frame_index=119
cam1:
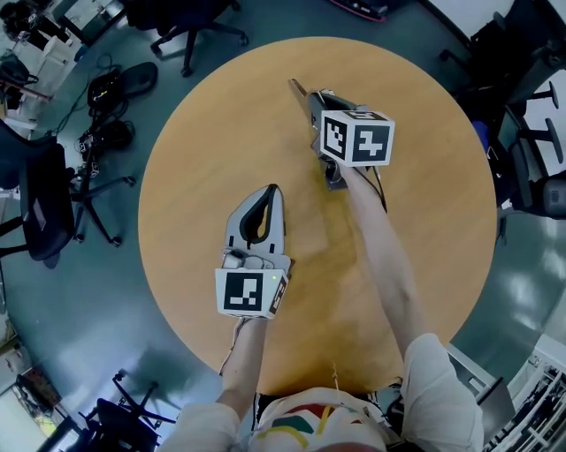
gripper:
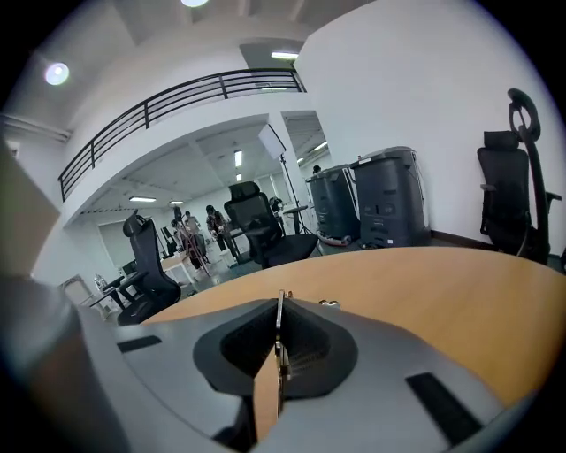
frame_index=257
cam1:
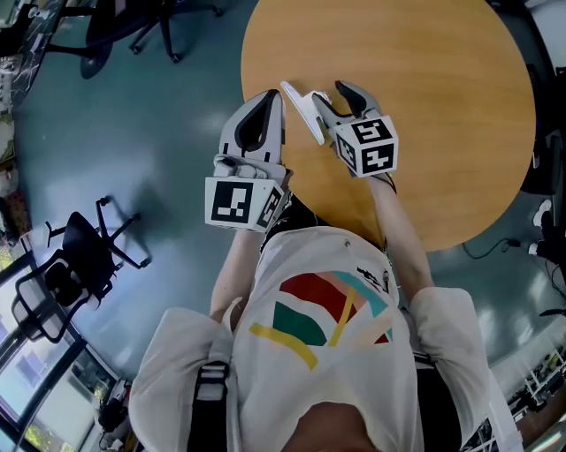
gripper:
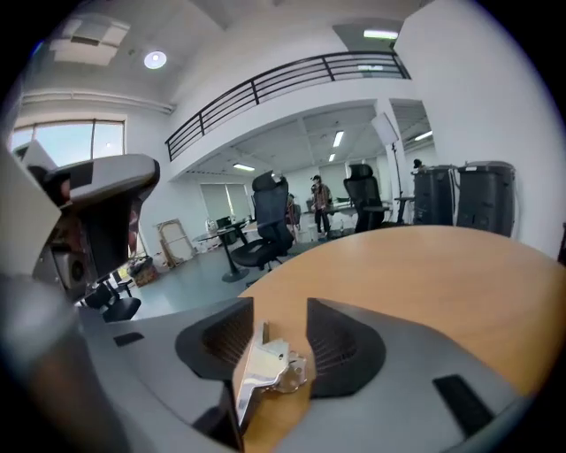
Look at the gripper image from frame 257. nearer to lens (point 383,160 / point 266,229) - point 266,229
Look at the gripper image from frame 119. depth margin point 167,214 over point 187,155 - 2.80 meters
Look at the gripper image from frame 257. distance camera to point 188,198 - 3.83 meters
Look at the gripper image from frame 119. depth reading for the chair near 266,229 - 0.92 meters
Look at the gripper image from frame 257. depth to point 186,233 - 3.61 meters
